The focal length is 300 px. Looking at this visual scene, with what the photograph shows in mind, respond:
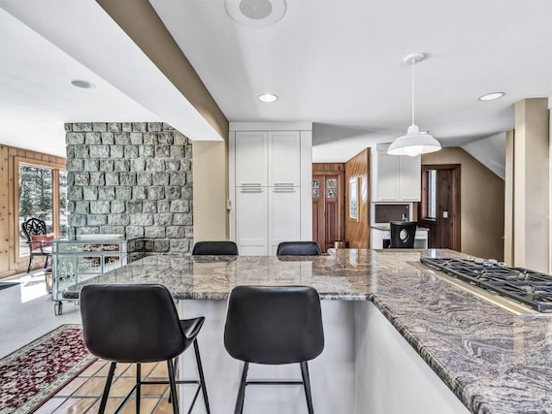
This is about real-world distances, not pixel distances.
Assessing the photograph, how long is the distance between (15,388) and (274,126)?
3331 mm

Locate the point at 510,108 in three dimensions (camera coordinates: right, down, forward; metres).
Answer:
(2.51, -1.06, 3.10)

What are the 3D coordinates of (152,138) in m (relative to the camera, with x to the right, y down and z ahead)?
(-1.55, -0.87, 3.77)

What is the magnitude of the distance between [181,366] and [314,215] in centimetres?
579

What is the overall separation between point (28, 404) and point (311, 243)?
7.01 ft

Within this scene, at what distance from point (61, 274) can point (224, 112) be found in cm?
262

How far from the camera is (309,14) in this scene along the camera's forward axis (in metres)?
1.59

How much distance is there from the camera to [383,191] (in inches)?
193

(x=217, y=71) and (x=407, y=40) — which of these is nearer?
(x=407, y=40)

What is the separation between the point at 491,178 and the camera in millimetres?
5283

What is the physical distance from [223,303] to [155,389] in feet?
3.28

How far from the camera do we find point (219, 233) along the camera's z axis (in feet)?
11.5

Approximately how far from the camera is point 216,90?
270cm

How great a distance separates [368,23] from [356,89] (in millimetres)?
1021

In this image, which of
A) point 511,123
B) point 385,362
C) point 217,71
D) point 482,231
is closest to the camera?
point 385,362

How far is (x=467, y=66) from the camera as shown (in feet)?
7.12

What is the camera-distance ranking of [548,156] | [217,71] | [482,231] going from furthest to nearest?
1. [482,231]
2. [548,156]
3. [217,71]

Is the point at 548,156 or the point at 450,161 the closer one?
the point at 548,156

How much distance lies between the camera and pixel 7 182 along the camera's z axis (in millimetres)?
5216

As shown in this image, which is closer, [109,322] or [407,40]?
[109,322]

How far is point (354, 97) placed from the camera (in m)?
2.87

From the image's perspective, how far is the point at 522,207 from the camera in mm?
2846

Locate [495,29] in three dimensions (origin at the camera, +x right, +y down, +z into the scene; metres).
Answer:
(1.29, -1.04, 1.71)
